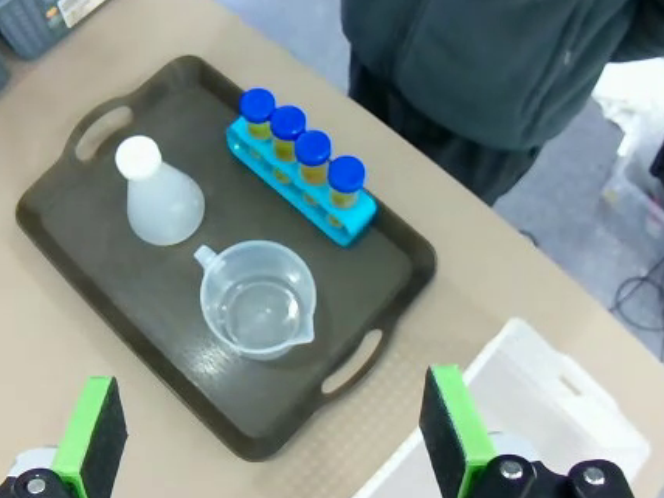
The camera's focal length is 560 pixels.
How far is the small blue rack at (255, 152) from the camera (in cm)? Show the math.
Physical span ≈ 17.4 cm
Edges: (232, 122), (363, 227)
Apparent span = √((363 - 232)² + (227 - 122)²) = 168 px
Depth = focal length × physical span / apparent span = 560 × 17.4 / 168 = 58.0 cm
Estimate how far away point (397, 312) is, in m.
0.551
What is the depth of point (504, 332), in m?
0.486
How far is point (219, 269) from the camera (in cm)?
48.8
